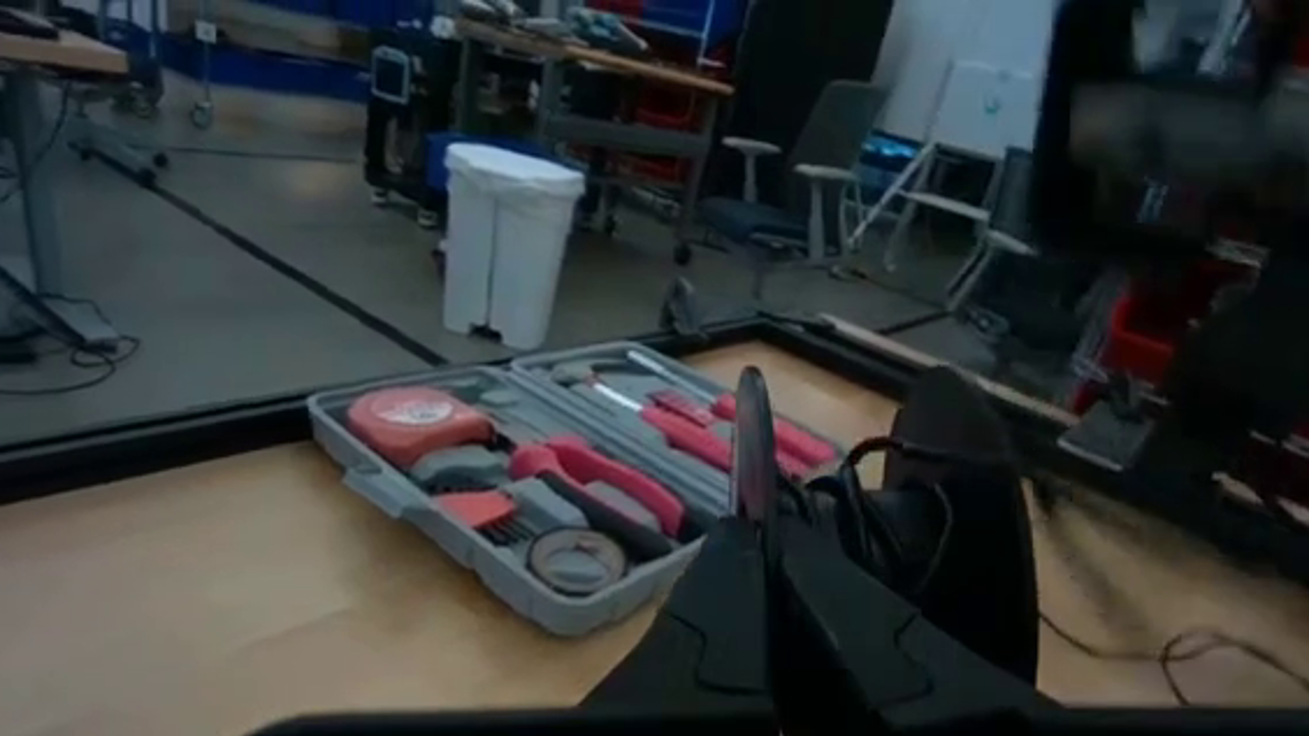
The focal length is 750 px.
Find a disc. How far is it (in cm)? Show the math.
Position in the image: (576, 558)
Edge pixels: (530, 561), (625, 561)
Span in pixels = 625 − 530 = 95 px
True span ≈ 4.0 cm
Depth = focal length × true span ÷ span in pixels = 750 × 4.0 ÷ 95 = 31.6 cm
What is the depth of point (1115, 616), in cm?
41.5
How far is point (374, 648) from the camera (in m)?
0.273
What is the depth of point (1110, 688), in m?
0.354
